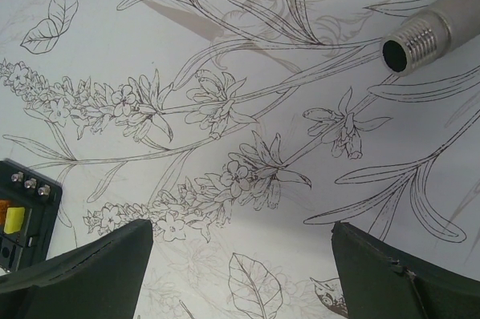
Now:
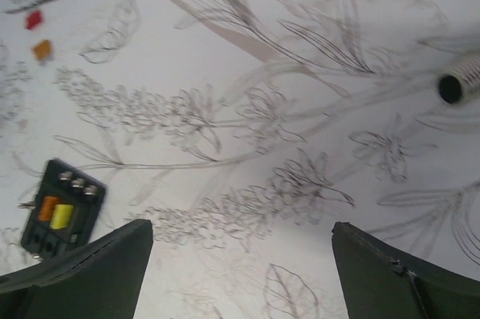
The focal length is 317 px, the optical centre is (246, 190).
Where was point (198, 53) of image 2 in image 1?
[142, 36]
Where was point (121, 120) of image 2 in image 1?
[70, 114]
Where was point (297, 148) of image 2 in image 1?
[250, 131]
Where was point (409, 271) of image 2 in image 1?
on the gripper
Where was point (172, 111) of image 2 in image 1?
[122, 101]
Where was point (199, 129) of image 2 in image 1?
[150, 117]
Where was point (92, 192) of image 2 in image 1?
[45, 192]
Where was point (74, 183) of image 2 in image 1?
[27, 184]
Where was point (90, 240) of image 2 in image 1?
[50, 242]
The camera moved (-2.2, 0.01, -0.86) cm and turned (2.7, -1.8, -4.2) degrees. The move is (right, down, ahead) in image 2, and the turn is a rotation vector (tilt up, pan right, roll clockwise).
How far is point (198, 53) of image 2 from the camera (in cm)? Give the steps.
In image 1: (142, 36)
Lens distortion: small
Corrected for the turn = (142, 36) rotated by (-2.7, 1.8, 4.2) degrees = (166, 49)
Disparity in x = 166 - 198 = -32 px
Pixels from centre = 166 - 246 = -80 px
Depth = (focal length * move right - pixels from centre * move ahead) / disparity = (317 * (-2.2) - (-80) * (-0.86)) / (-32) = (-697.4 - 68.8) / (-32) = -766.2 / (-32) = 23.9 cm
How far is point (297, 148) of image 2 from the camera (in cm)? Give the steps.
In image 1: (250, 131)
Lens distortion: small
Corrected for the turn = (250, 131) rotated by (-2.7, 1.8, 4.2) degrees = (264, 147)
Disparity in x = 264 - 297 = -33 px
Pixels from centre = 264 - 246 = 18 px
Depth = (focal length * move right - pixels from centre * move ahead) / disparity = (317 * (-2.2) - 18 * (-0.86)) / (-33) = (-697.4 - (-15.48)) / (-33) = -681.92 / (-33) = 20.7 cm
